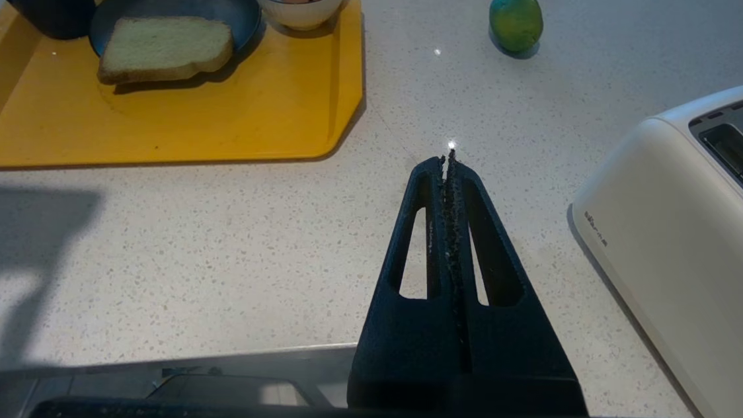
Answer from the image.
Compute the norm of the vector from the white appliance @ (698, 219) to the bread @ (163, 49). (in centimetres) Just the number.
53
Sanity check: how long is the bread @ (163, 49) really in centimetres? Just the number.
13
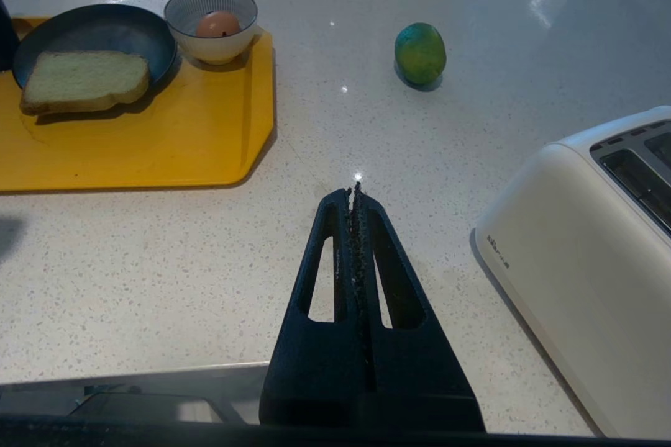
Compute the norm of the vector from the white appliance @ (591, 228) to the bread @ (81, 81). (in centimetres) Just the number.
53
